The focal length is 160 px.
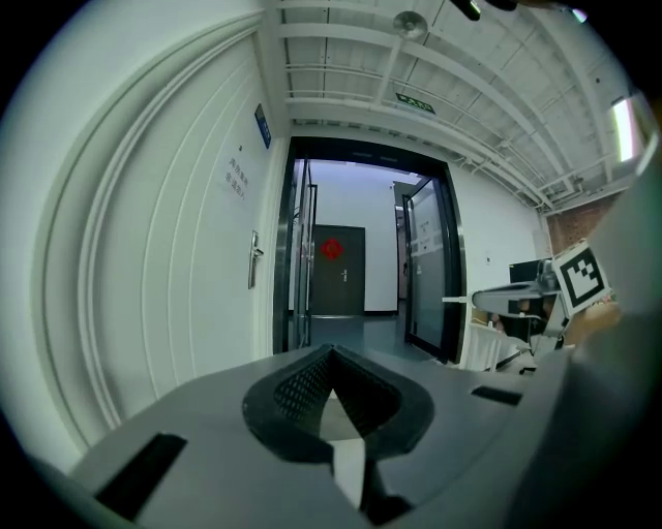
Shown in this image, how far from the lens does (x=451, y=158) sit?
4.729 ft

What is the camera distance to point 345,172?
13.862 feet

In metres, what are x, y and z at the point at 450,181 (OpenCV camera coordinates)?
(1.400, -0.977, 1.392)

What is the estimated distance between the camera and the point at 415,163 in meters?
1.499

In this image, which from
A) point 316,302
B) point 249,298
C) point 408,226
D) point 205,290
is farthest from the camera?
point 316,302

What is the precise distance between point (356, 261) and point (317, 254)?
3.290 feet

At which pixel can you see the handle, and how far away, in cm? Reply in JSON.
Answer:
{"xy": [254, 257], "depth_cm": 84.0}

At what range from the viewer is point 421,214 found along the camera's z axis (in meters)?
1.807

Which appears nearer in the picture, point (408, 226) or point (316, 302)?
point (408, 226)

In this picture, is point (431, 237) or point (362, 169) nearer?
point (431, 237)

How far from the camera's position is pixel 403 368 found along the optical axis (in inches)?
2.64

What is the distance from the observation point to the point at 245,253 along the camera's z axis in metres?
0.740

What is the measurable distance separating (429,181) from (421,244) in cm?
79.9

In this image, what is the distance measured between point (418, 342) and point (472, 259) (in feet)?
3.957

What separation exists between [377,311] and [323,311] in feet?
4.414

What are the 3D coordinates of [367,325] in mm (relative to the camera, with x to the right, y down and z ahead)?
(774, 1190, 2922)

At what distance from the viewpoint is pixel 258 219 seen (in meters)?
0.870

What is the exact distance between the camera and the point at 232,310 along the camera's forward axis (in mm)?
608
